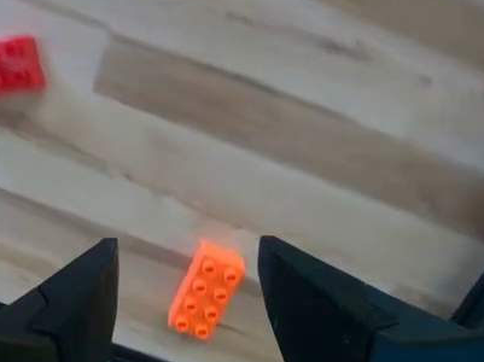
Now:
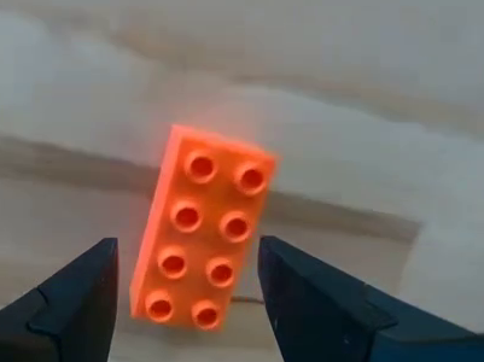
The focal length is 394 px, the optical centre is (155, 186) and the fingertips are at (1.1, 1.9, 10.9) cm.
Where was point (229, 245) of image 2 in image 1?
[217, 303]
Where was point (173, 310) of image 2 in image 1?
[186, 326]
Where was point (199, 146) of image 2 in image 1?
[210, 259]
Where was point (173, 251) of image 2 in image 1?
[191, 301]
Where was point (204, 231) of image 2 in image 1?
[206, 294]
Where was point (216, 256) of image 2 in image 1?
[210, 306]
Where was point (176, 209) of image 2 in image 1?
[195, 284]
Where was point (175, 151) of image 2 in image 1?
[199, 260]
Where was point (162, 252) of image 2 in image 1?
[186, 301]
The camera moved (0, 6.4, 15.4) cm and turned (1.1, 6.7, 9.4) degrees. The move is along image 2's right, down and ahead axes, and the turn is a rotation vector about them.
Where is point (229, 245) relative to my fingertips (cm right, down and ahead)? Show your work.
In image 1: (217, 303)
Lens distortion: small
Without the rotation = (217, 303) rotated by (-1.1, -6.7, -9.4) degrees = (190, 302)
Shift in y = 302 - 245 = 57 px
Pixels from centre = 302 - 186 = 116 px
Depth = (focal length * move down - pixels from centre * move ahead) / shift = (394 * 6.4 - 116 * 15.4) / 57 = (2521.6 - 1786.4) / 57 = 735.2 / 57 = 12.9 cm
Right of the camera = (x - centre x) * depth / focal length = (229 - 155) * 12.9 / 394 = 2.4 cm
Down from the camera = (y - centre y) * depth / focal length = (245 - 186) * 12.9 / 394 = 1.9 cm
From the fingertips = (right, down, depth) - fingertips = (2.4, 1.9, 12.9) - (1.1, 1.9, 10.9) = (1.3, 0.0, 2.0) cm
Would the fingertips close on that exact spot? no
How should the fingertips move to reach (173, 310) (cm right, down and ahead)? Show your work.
In image 1: (186, 326)
Lens distortion: small
Without the rotation = (186, 326) rotated by (-1.1, -6.7, -9.4) degrees = (163, 331)
Shift in y = 331 - 310 = 21 px
Pixels from centre = 331 - 186 = 145 px
Depth = (focal length * move down - pixels from centre * move ahead) / shift = (394 * 6.4 - 145 * 15.4) / 21 = (2521.6 - 2233) / 21 = 288.6 / 21 = 13.7 cm
Right of the camera = (x - centre x) * depth / focal length = (173 - 155) * 13.7 / 394 = 0.6 cm
Down from the camera = (y - centre y) * depth / focal length = (310 - 186) * 13.7 / 394 = 4.3 cm
From the fingertips = (right, down, depth) - fingertips = (0.6, 4.3, 13.7) - (1.1, 1.9, 10.9) = (-0.5, 2.4, 2.8) cm
Would the fingertips close on that exact spot? no
